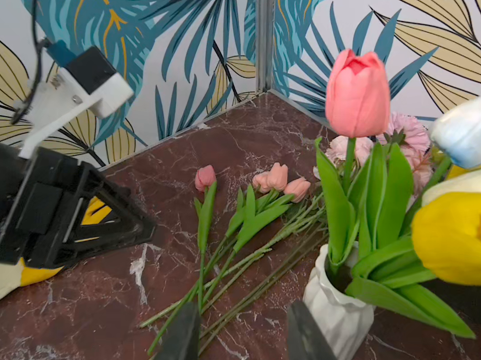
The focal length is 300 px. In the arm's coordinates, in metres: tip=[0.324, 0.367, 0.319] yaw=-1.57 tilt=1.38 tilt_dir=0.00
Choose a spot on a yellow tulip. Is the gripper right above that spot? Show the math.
Yellow tulip: pixel (471, 237)
Spot straight below the gripper: below the picture
Error right in the picture: about 0.083 m
Error up in the picture: about 0.024 m
Picture right, in the arm's axes = (cos(yaw), sin(yaw)) = (cos(-1.57), sin(-1.57)) = (0.001, -1.000)
Picture up, in the arm's axes = (-sin(yaw), cos(yaw)) = (1.000, 0.001)
Move = error right * picture right + error up * picture up = 0.083 * (0.001, -1.000) + 0.024 * (1.000, 0.001) = (0.024, -0.083) m
New position = tip + move = (0.324, 0.367) + (0.024, -0.083) = (0.348, 0.284) m
Distance to move = sqrt(0.024^2 + (-0.083)^2) = 0.086 m
Lined up (within 0.02 m)? 0.086 >= 0.02, so no
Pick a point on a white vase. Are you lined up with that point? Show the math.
White vase: pixel (336, 311)
Spot straight below the gripper: below the picture
Error right in the picture: about 0.073 m
Error up in the picture: about 0.071 m
Picture right, in the arm's axes = (cos(yaw), sin(yaw)) = (cos(-1.57), sin(-1.57)) = (0.001, -1.000)
Picture up, in the arm's axes = (-sin(yaw), cos(yaw)) = (1.000, 0.001)
Move = error right * picture right + error up * picture up = 0.073 * (0.001, -1.000) + 0.071 * (1.000, 0.001) = (0.071, -0.073) m
New position = tip + move = (0.324, 0.367) + (0.071, -0.073) = (0.395, 0.294) m
Distance to move = sqrt(0.071^2 + (-0.073)^2) = 0.102 m
Lined up (within 0.02 m)? 0.102 >= 0.02, so no
